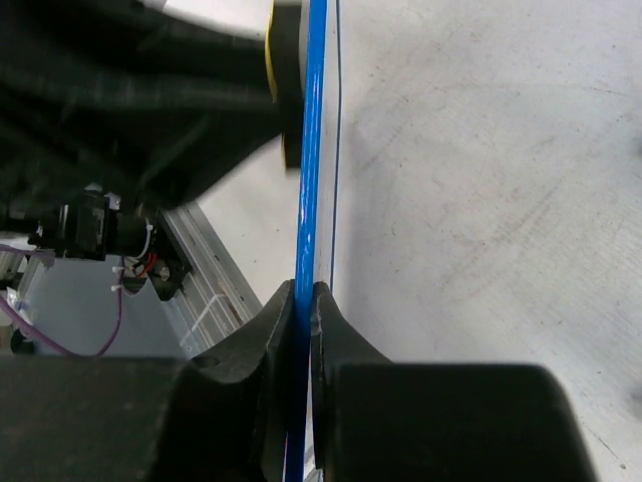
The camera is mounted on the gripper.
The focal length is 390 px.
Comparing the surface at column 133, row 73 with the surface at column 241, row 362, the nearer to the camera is the surface at column 241, row 362.
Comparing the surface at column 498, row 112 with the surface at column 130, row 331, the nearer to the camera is the surface at column 498, row 112.
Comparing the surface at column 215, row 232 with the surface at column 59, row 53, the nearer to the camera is the surface at column 59, row 53.
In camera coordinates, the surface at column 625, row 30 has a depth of 10 inches.
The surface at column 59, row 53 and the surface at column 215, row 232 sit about 13 inches from each other.
